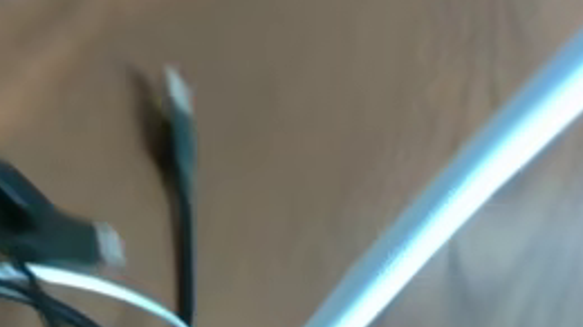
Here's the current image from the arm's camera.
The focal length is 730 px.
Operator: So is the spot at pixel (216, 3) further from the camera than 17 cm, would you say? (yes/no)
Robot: yes
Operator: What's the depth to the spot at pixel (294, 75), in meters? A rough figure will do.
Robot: 0.34 m
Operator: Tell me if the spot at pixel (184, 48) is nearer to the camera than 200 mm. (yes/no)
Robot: no
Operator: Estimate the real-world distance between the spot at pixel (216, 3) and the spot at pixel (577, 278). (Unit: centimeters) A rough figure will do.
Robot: 25 cm
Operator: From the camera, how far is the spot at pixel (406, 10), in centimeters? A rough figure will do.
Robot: 42 cm
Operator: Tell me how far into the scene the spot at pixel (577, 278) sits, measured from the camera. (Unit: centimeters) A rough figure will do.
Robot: 43 cm
